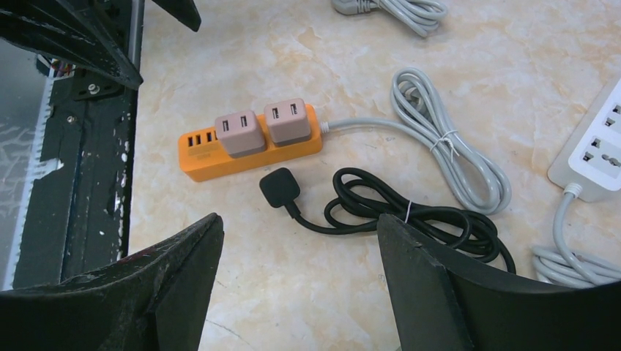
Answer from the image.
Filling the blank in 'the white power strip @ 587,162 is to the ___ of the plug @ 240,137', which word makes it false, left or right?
left
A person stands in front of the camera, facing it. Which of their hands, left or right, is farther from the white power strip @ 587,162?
right
